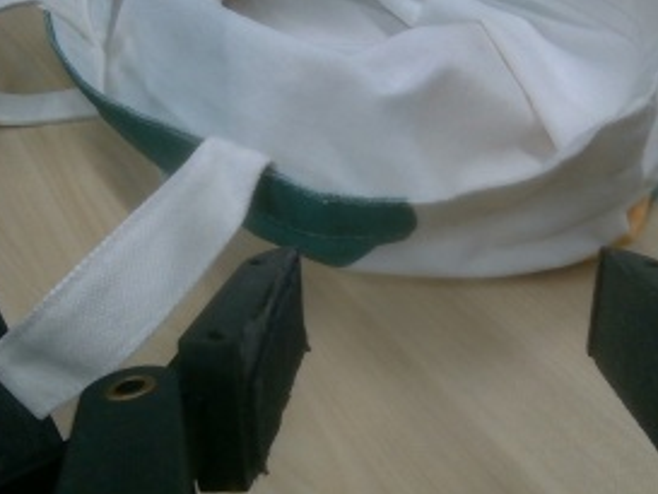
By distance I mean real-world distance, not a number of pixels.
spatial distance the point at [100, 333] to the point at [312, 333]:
81 millimetres
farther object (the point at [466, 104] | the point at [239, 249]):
the point at [239, 249]
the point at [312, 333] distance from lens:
197 millimetres
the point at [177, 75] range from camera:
230 millimetres
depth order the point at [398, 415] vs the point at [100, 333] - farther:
the point at [398, 415]
